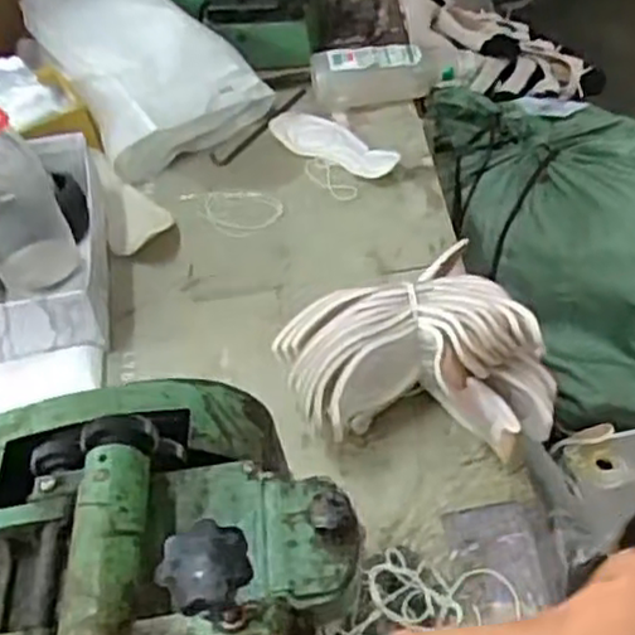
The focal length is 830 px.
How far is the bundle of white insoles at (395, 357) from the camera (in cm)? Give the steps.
Edges: (307, 421), (540, 326)
Actual size ≈ 22.3 cm
Apparent size = sqrt((540 - 307)^2 + (421 - 326)^2) = 252 px
Distance = focal length * actual size / apparent size = 830 * 22.3 / 252 = 73.4 cm
